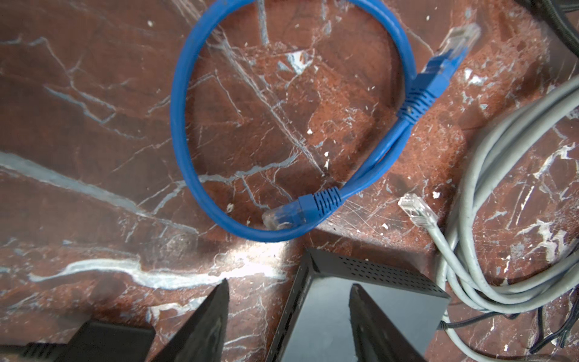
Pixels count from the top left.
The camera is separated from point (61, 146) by 0.088 m.
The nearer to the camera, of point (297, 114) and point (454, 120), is point (297, 114).
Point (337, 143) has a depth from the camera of 0.117 m.
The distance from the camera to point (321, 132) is 0.113 m.
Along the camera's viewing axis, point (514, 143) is 0.126 m out.
